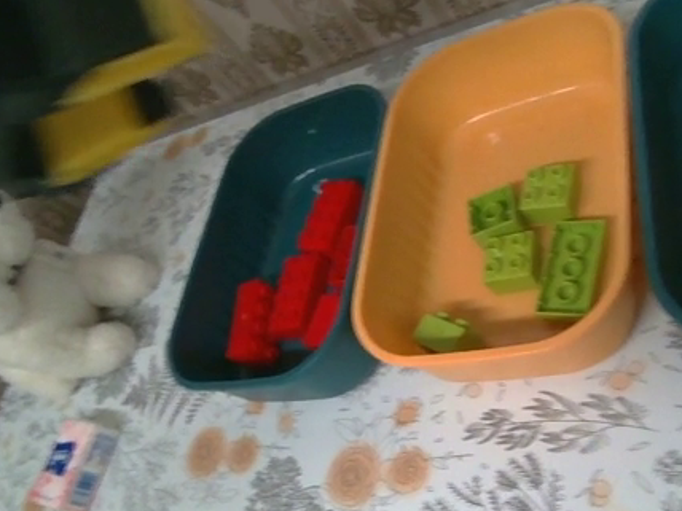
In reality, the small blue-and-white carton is 5.0 centimetres wide.
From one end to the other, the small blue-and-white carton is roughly 7.4 centimetres.
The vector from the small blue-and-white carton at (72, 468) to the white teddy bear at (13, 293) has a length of 15.3 centimetres.
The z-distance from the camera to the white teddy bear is 50.8 centimetres.
